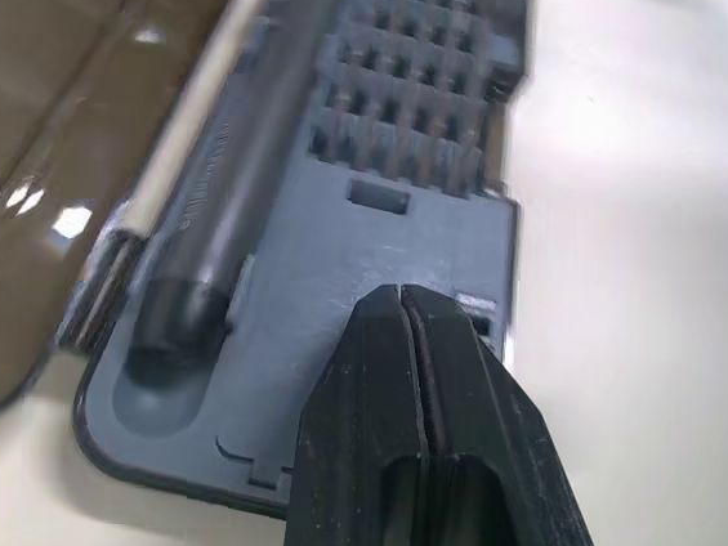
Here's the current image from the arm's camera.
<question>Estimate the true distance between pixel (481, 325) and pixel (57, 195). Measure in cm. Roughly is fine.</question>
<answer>About 10 cm.</answer>
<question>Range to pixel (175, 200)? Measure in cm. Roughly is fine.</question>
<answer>About 10 cm.</answer>
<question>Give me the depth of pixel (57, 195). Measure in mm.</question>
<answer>Maybe 112 mm.</answer>
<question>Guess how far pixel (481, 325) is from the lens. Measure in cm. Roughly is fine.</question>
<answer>That's 11 cm.</answer>
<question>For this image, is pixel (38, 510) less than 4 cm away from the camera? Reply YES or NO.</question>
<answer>NO</answer>
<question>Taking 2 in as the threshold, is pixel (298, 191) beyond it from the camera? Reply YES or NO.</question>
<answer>YES</answer>
